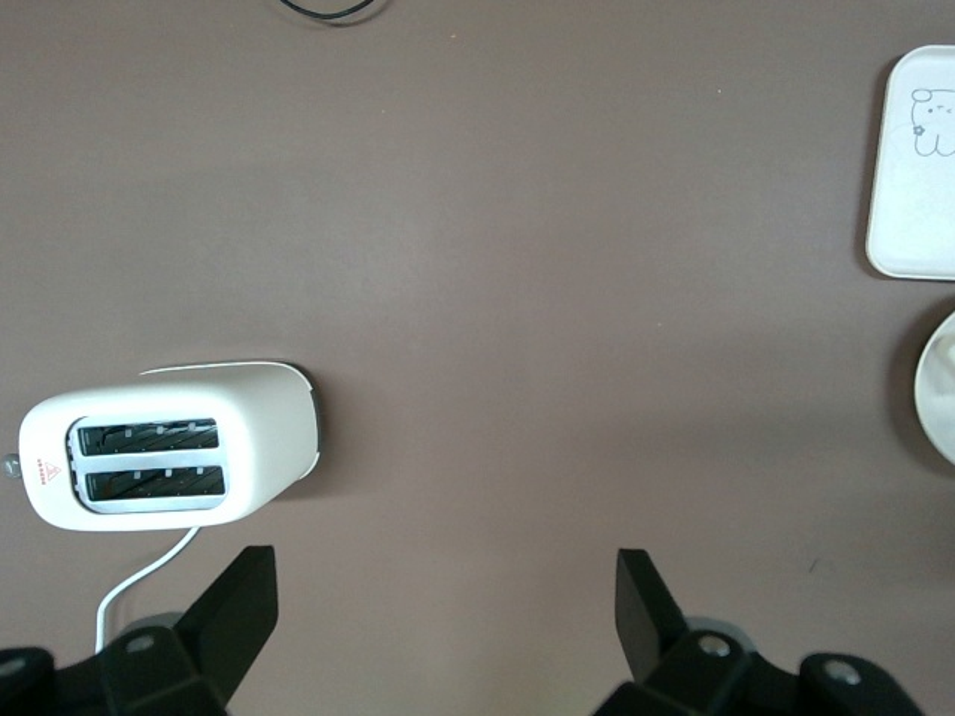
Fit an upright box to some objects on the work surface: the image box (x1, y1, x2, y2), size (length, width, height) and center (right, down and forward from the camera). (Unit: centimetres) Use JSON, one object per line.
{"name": "white toaster", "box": [19, 361, 321, 531], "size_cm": [22.7, 13.5, 15.2], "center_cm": [-28.8, 7.9, 58.0]}

